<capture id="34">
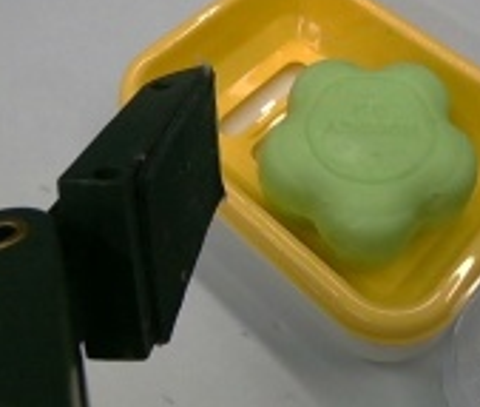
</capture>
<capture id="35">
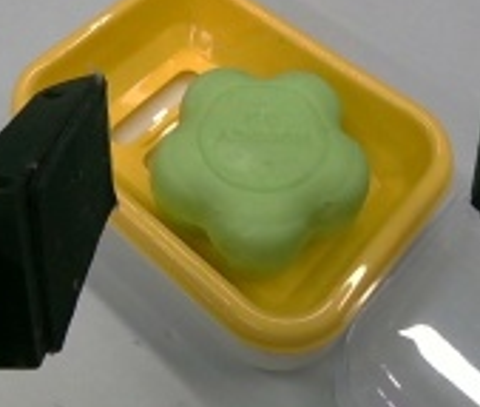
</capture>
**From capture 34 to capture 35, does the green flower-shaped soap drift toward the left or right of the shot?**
left

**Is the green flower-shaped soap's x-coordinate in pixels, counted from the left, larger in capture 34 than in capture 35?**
yes

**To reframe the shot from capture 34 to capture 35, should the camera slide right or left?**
right

